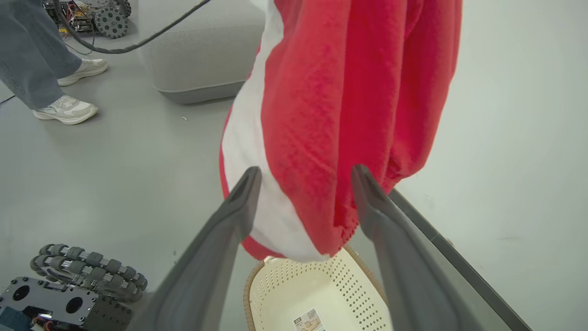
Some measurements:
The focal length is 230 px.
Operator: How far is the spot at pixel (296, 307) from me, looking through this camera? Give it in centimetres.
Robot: about 47.3 cm
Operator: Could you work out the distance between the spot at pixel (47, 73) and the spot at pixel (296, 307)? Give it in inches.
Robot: about 44.6 in
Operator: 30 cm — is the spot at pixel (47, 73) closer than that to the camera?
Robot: no
